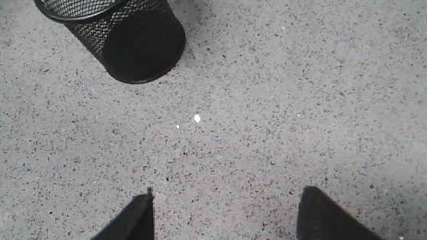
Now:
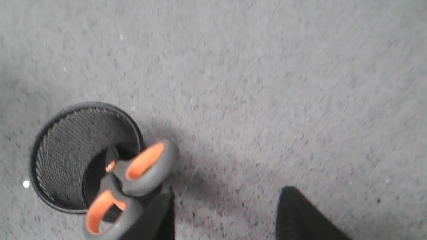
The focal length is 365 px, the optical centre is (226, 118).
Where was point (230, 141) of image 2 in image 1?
out of view
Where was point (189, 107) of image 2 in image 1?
out of view
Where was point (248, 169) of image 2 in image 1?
[274, 3]
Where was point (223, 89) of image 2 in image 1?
out of view
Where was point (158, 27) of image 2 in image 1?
out of view
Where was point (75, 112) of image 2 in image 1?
out of view
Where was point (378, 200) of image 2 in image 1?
out of view
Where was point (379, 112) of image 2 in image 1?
out of view
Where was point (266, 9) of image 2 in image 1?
out of view
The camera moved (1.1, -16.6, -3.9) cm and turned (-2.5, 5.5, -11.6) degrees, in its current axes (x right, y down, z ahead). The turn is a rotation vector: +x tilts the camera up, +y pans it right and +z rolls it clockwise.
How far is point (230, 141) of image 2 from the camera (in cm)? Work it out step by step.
Same point in image 1: out of view, so can't triangulate
Depth by eye ≈ 38.8 cm
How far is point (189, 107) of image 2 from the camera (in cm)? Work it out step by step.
Same point in image 1: out of view, so can't triangulate
Depth by eye ≈ 40.4 cm
